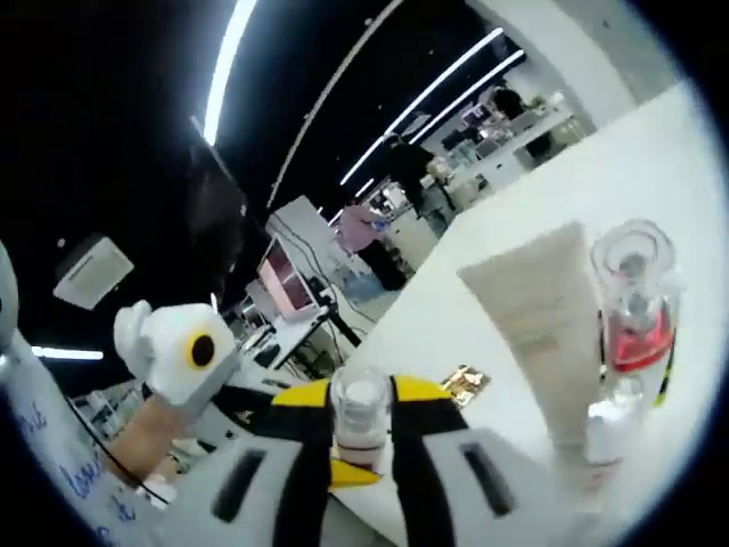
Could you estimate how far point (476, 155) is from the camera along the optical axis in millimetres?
3350

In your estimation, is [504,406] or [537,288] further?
[504,406]

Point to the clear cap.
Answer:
[359,405]

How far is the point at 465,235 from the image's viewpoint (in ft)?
2.549

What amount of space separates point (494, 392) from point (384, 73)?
4.009m

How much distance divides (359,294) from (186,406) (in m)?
3.621

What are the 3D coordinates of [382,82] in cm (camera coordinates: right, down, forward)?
(31.3, -300.5, 292.0)

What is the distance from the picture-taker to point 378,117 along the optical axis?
396.7 cm

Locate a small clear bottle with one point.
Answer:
[609, 426]

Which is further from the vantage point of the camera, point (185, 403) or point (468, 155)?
point (468, 155)

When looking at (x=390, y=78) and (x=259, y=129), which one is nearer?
(x=259, y=129)

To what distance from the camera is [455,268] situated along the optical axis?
0.611 m

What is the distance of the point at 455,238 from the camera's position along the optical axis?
0.832 meters

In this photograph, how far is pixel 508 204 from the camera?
0.684 meters

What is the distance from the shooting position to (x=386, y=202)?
510.4 cm

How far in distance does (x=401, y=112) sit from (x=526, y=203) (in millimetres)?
4735

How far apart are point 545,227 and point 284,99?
2990 millimetres

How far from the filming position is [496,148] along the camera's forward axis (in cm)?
295.9

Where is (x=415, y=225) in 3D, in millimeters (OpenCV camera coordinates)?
(626, -556, 2763)
